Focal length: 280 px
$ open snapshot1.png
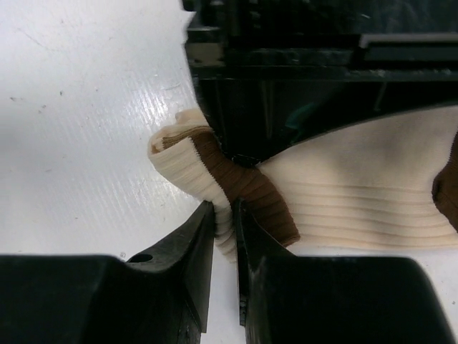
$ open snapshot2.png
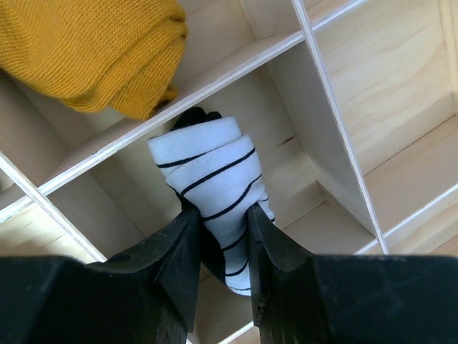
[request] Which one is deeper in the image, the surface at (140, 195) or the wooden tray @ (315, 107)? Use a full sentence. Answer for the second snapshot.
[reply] Measured from the camera, the farther of the wooden tray @ (315, 107) and the surface at (140, 195) is the surface at (140, 195).
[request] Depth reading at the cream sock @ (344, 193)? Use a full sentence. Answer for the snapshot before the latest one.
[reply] The depth of the cream sock @ (344, 193) is 160 millimeters.
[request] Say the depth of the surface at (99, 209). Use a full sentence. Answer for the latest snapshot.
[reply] Along the camera's viewing axis, the surface at (99, 209) is 126 millimeters out.
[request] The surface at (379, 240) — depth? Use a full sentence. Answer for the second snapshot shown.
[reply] The scene depth at the surface at (379, 240) is 147 millimeters.
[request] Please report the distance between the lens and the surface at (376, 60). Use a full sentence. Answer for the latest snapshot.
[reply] As far as I can tell, the surface at (376, 60) is 162 millimeters from the camera.
